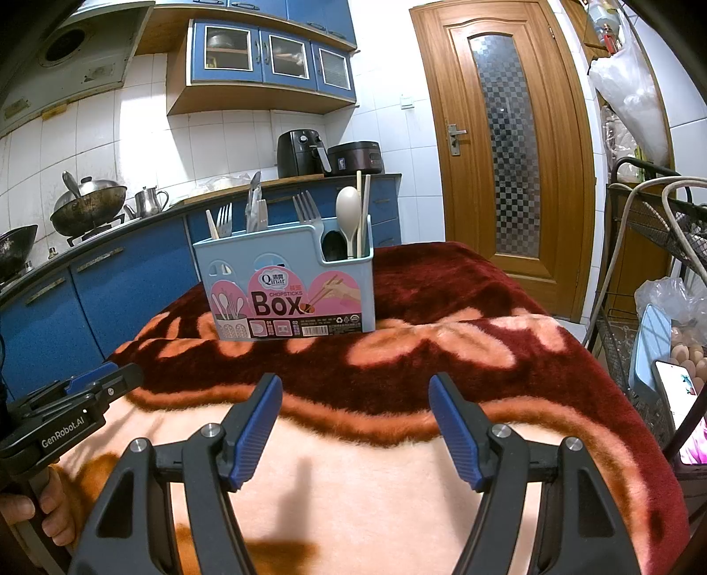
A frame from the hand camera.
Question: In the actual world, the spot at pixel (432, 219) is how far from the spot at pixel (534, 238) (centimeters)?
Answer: about 60.8 cm

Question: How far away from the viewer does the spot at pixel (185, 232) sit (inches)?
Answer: about 25.7 in

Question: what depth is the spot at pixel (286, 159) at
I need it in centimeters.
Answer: about 117.8 cm

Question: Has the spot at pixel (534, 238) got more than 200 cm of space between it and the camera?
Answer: nope

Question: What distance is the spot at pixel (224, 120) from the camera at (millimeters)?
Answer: about 1050 mm

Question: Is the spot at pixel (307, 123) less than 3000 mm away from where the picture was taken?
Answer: yep

